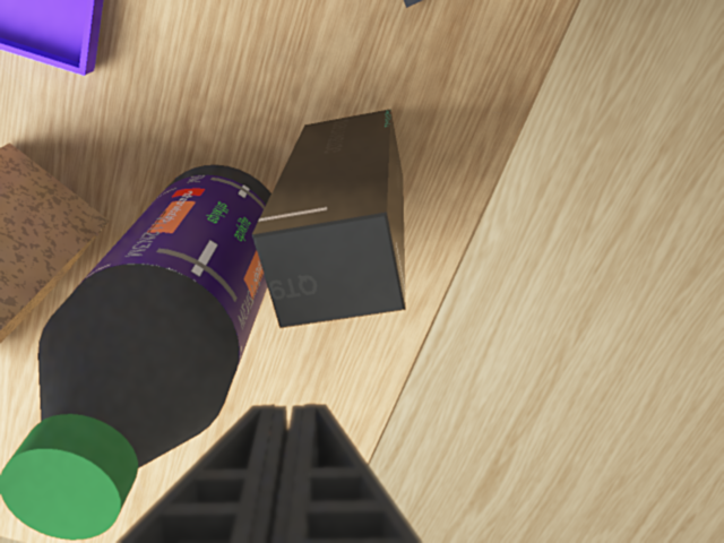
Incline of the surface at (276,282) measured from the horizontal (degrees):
0
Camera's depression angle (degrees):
63
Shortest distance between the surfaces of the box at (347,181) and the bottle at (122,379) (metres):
0.021
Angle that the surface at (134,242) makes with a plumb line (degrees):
0
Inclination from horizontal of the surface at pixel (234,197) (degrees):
90
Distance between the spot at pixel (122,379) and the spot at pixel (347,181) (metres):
0.089
